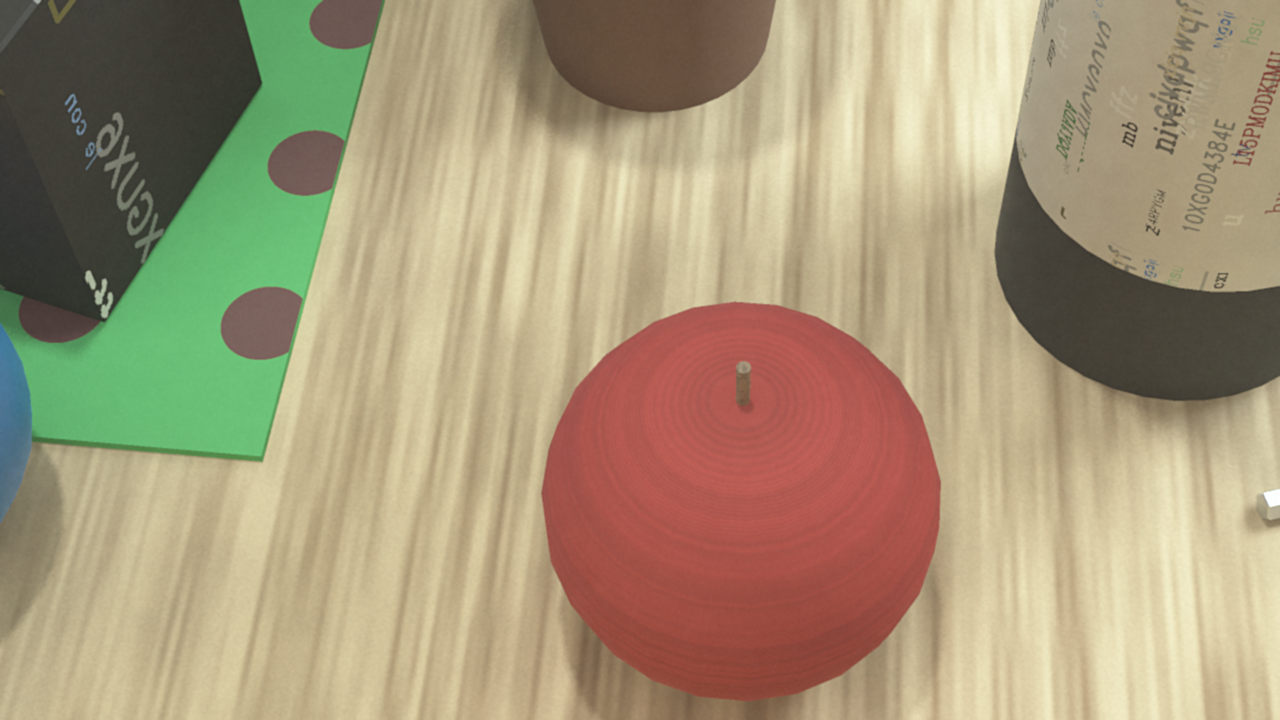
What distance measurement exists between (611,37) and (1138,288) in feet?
0.44

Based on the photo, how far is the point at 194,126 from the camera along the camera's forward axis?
0.45 m

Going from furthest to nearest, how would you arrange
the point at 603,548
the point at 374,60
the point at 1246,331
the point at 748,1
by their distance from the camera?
the point at 374,60 > the point at 748,1 > the point at 1246,331 > the point at 603,548

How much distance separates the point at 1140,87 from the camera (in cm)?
35.5

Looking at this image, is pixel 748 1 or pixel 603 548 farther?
pixel 748 1

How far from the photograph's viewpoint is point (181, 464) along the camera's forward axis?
0.42 m

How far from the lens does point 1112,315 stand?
0.41 m

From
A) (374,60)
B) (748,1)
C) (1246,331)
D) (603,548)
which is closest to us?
(603,548)

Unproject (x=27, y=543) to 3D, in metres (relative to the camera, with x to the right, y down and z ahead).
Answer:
(-0.129, 0.039, 0.412)

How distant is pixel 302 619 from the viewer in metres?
0.40

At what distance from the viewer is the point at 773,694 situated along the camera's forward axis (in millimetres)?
361

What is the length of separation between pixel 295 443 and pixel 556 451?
8.6 centimetres

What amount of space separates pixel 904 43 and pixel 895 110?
0.073 ft

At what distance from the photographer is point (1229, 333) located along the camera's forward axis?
40.2 centimetres

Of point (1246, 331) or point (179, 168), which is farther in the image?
point (179, 168)

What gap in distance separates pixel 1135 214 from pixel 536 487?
135 mm

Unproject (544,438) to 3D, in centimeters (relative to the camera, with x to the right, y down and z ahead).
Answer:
(-2.1, 1.7, 42.3)

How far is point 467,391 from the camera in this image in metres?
0.43

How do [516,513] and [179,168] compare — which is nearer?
[516,513]

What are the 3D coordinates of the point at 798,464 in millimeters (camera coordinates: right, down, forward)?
(27, 18, 338)

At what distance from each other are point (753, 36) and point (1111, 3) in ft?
0.43

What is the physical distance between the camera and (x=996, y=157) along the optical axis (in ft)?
1.52

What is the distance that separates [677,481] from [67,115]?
15.5 centimetres
